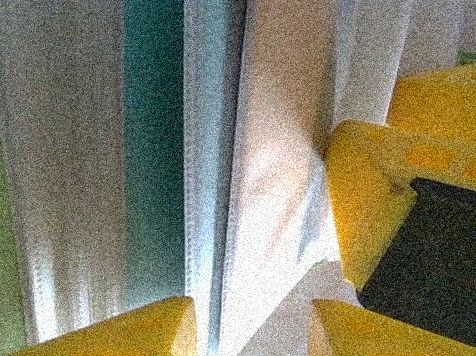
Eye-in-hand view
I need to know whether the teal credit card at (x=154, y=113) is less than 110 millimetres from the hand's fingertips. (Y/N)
Y.
